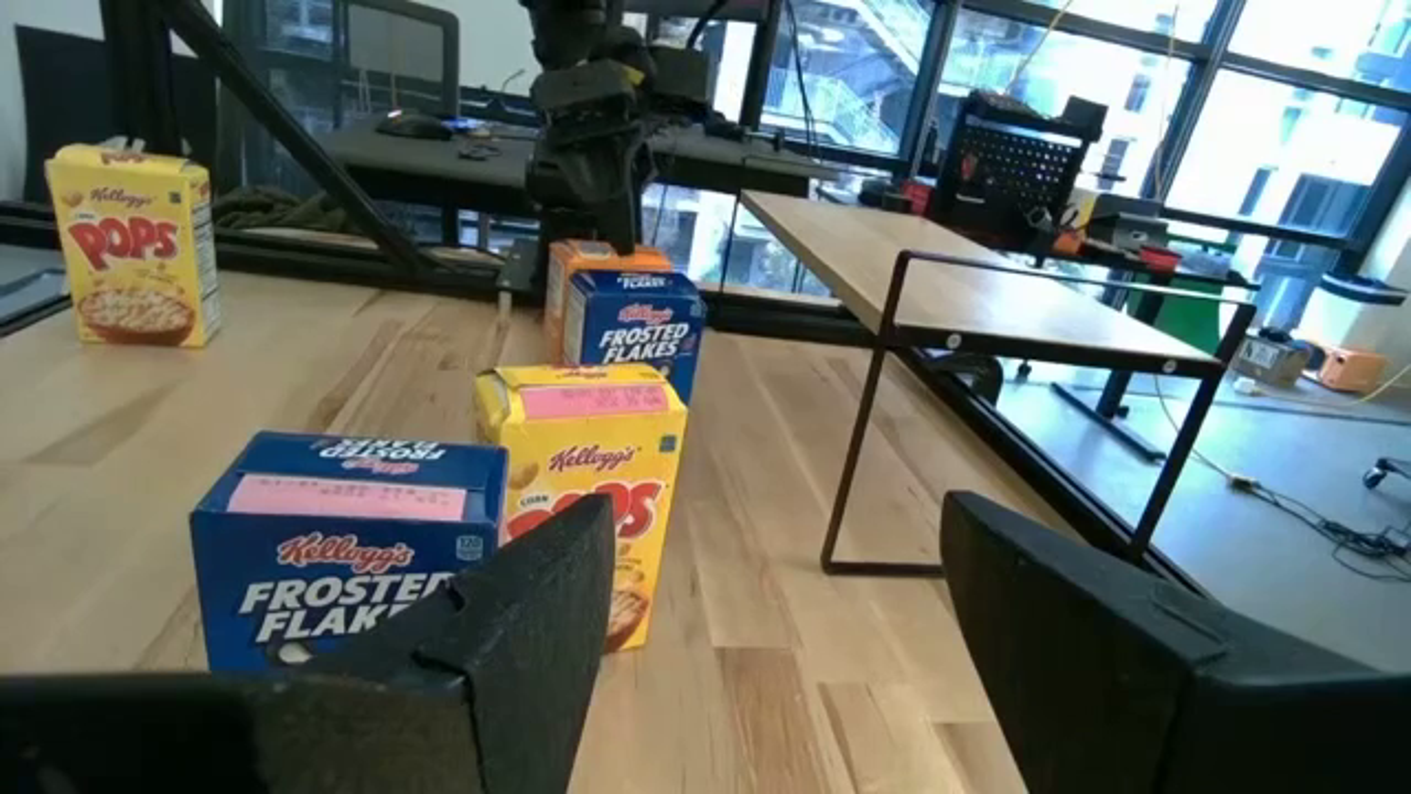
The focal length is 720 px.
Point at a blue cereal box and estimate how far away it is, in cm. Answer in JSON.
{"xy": [340, 521], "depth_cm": 17.8}
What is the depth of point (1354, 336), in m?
4.429
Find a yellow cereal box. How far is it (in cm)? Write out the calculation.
Pixel: (128, 197)
Edge pixels: (126, 153), (140, 342)
Span in the image = sqrt((140 - 126)**2 + (342 - 153)**2) = 190 px
Real span ~ 12.7 cm
Distance = focal length * real span / span in the image = 720 * 12.7 / 190 = 48.1 cm
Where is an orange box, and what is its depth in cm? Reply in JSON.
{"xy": [576, 254], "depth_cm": 44.3}
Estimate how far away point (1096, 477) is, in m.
2.729
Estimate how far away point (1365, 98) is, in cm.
391.8
